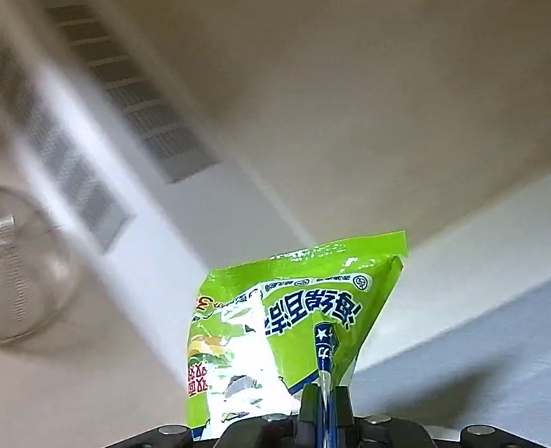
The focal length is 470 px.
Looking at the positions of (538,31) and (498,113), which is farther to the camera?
(498,113)

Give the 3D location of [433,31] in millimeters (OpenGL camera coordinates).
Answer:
(135, 177, -379)

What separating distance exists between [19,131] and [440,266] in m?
0.502

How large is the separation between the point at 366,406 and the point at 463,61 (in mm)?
302

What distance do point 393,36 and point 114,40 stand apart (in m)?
0.328

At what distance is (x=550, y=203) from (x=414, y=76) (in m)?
0.168

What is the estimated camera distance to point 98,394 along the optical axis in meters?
0.443

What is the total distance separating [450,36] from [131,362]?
461 millimetres

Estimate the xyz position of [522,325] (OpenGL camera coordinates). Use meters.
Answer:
(0.155, -0.062, -0.260)

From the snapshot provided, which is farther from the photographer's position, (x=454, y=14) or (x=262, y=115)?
(x=262, y=115)

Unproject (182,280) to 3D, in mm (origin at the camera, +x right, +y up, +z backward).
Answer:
(-91, -53, -449)

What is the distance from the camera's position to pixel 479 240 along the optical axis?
16.17 inches

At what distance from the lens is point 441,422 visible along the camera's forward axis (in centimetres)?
23.8

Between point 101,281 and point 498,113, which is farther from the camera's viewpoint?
point 101,281

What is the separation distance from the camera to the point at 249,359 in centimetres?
16.7

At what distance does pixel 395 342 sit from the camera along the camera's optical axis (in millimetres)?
478

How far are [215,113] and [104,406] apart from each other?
1.126ft

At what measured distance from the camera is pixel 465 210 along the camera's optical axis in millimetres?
424

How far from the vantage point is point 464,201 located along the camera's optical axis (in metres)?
0.422

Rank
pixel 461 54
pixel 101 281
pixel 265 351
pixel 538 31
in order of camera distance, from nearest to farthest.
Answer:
1. pixel 265 351
2. pixel 538 31
3. pixel 461 54
4. pixel 101 281

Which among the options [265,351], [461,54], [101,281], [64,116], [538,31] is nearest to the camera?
[265,351]

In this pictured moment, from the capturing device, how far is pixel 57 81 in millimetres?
444

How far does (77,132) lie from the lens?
452mm
